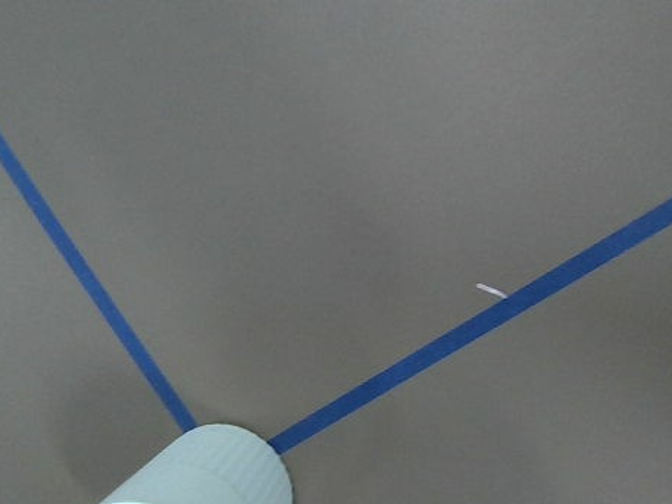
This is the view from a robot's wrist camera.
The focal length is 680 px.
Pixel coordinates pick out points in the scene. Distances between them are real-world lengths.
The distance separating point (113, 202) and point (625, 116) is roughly 10.0 in.
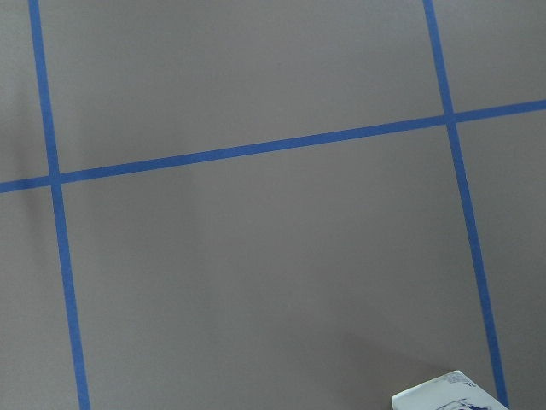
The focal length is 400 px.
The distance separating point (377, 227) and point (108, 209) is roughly 10.4 in.
